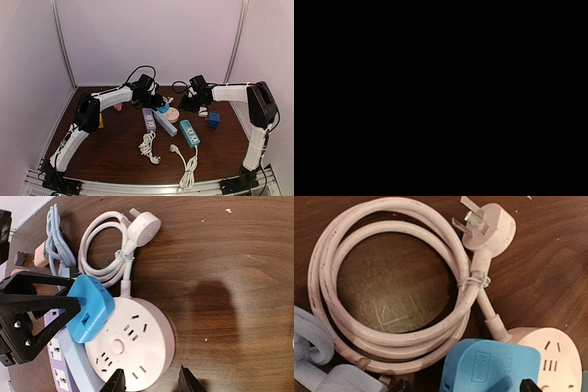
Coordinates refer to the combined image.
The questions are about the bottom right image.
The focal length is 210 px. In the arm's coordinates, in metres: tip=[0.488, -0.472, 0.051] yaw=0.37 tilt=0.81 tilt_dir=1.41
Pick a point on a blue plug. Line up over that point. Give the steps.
Blue plug: pixel (486, 381)
Where the gripper would land: (466, 390)
Offset right in the image ≈ 0.008 m
Offset up in the image ≈ 0.005 m
Image right, in the arm's axes = (cos(yaw), sin(yaw)) = (cos(0.37), sin(0.37)) = (0.932, 0.362)
Image up, in the arm's axes = (-sin(yaw), cos(yaw)) = (-0.362, 0.932)
Move = offset right × image right + offset up × image up = 0.008 × (0.932, 0.362) + 0.005 × (-0.362, 0.932) = (0.006, 0.008) m
Goal = tip + move = (0.488, -0.472) + (0.006, 0.008) = (0.494, -0.464) m
Distance to move = √(0.006² + 0.008²) = 0.010 m
Lined up before moving (within 0.02 m)? 0.010 < 0.02, so yes
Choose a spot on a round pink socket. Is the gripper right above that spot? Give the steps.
Round pink socket: pixel (553, 362)
Where the gripper would land: (466, 390)
Offset right in the image ≈ 0.079 m
Offset up in the image ≈ 0.005 m
Image right, in the arm's axes = (cos(yaw), sin(yaw)) = (cos(0.37), sin(0.37)) = (0.932, 0.362)
Image up, in the arm's axes = (-sin(yaw), cos(yaw)) = (-0.362, 0.932)
Move = offset right × image right + offset up × image up = 0.079 × (0.932, 0.362) + 0.005 × (-0.362, 0.932) = (0.072, 0.033) m
Goal = tip + move = (0.488, -0.472) + (0.072, 0.033) = (0.560, -0.439) m
Distance to move = √(0.072² + 0.033²) = 0.079 m
Lined up (within 0.02 m)? 0.079 ≥ 0.02, so no
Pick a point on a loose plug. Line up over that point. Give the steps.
Loose plug: pixel (490, 229)
Where the gripper would land: (466, 390)
Offset right in the image ≈ 0.019 m
Offset up in the image ≈ 0.090 m
Image right, in the arm's axes = (cos(yaw), sin(yaw)) = (cos(0.37), sin(0.37)) = (0.932, 0.362)
Image up, in the arm's axes = (-sin(yaw), cos(yaw)) = (-0.362, 0.932)
Move = offset right × image right + offset up × image up = 0.019 × (0.932, 0.362) + 0.090 × (-0.362, 0.932) = (-0.015, 0.091) m
Goal = tip + move = (0.488, -0.472) + (-0.015, 0.091) = (0.473, -0.381) m
Distance to move = √((-0.015)² + 0.091²) = 0.092 m
Lined up before moving (within 0.02 m)? 0.092 ≥ 0.02, so no
